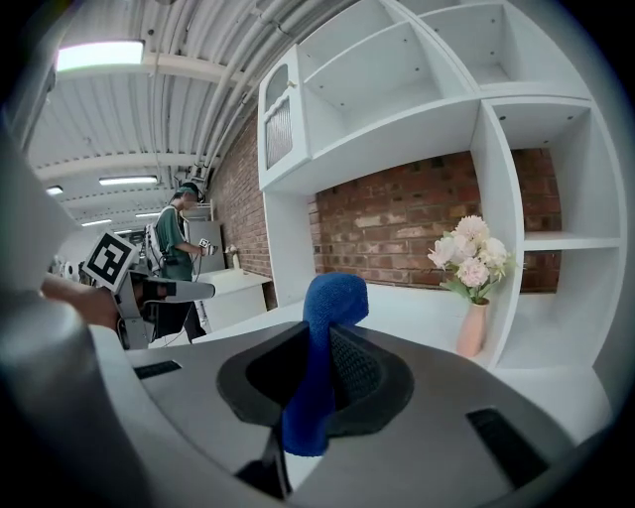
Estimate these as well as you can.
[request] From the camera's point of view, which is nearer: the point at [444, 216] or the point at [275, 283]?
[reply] The closer one is the point at [444, 216].
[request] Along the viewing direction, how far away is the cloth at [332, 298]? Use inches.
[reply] It's 4.3 inches away.
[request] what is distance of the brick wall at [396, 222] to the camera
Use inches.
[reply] I'd say 21.4 inches.
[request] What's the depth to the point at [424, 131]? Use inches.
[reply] 9.7 inches or so.
